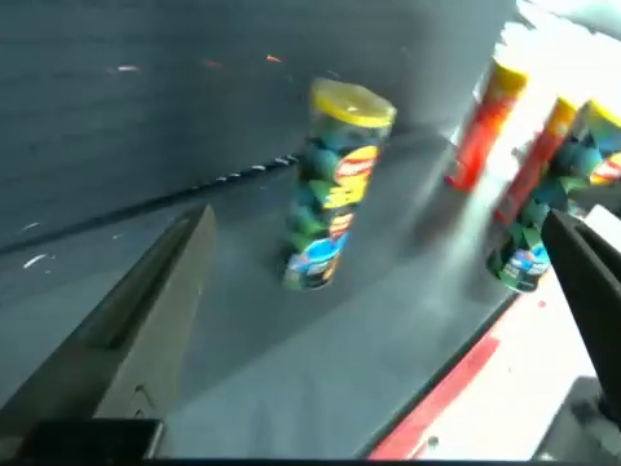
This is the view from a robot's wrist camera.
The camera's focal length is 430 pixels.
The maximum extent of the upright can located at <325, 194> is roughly 20.6 cm.
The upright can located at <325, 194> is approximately 6.5 cm in width.
